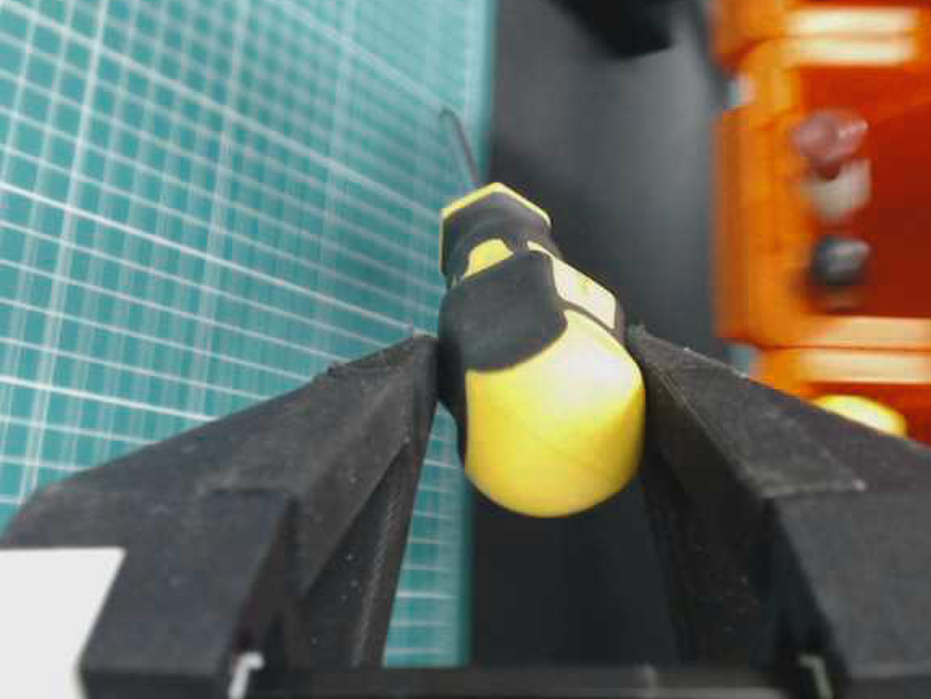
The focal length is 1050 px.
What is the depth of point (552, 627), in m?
0.458
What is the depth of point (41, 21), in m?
0.279
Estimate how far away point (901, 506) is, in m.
0.084
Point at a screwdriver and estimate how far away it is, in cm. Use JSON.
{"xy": [542, 391], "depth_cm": 12.9}
